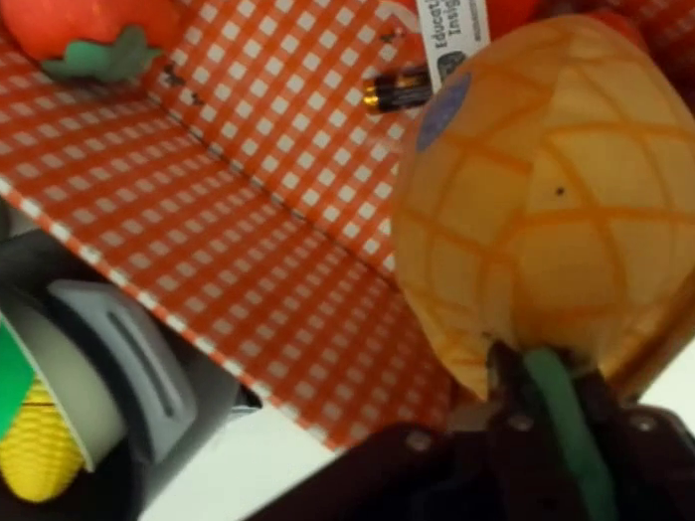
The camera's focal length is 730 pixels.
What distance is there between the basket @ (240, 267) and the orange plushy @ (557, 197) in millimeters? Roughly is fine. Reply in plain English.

It's about 135 millimetres.

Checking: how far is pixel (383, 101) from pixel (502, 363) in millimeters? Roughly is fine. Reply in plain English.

Just about 151 millimetres.

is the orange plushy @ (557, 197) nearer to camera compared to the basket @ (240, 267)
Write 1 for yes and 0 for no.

1

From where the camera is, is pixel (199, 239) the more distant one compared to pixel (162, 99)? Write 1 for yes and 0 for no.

0

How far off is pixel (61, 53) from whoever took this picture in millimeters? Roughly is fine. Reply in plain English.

Roughly 264 millimetres from the viewpoint.

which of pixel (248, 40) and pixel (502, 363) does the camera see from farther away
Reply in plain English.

Probably pixel (248, 40).

